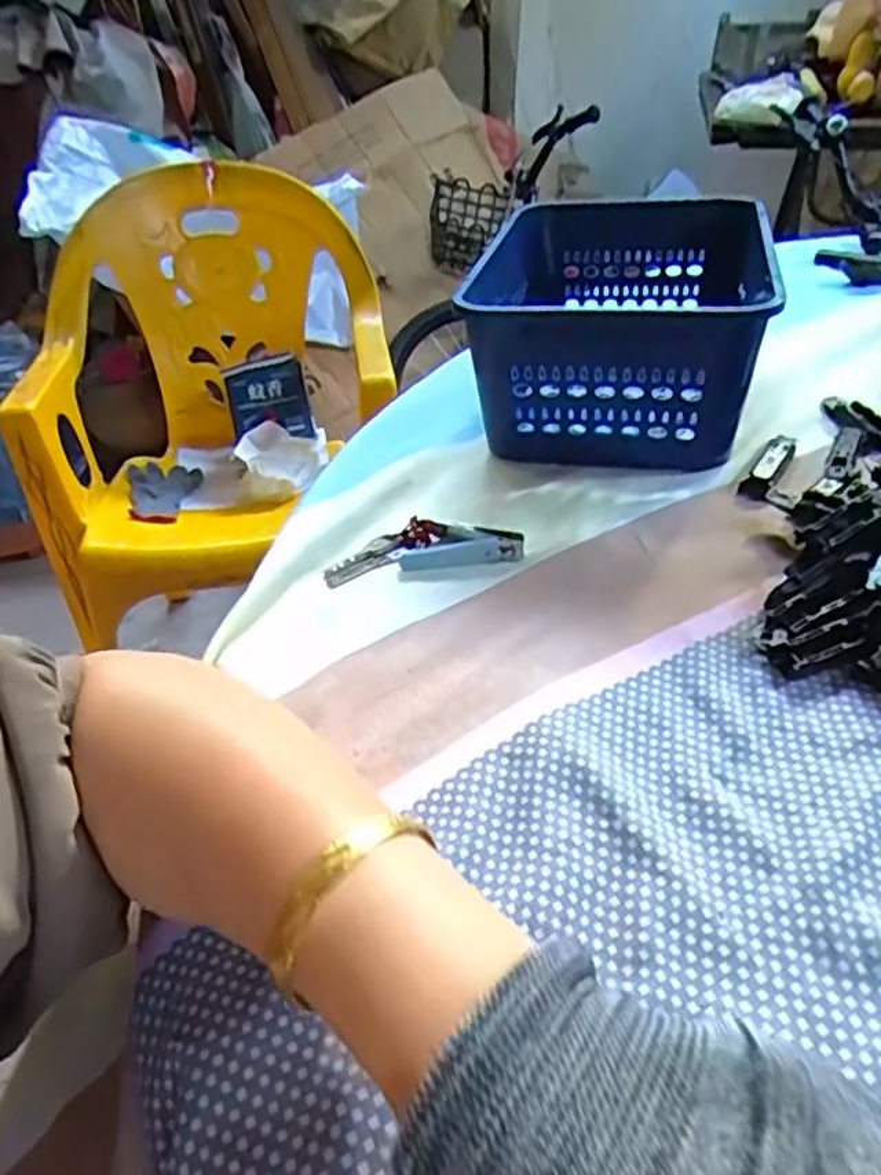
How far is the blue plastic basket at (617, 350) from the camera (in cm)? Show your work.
Edges: (453, 300), (785, 300)
Physical span ≈ 22.1 cm
Span in the image = 785 - 453 = 332 px
Focal length ≈ 800 px
Depth = focal length * physical span / span in the image = 800 * 22.1 / 332 = 53.3 cm
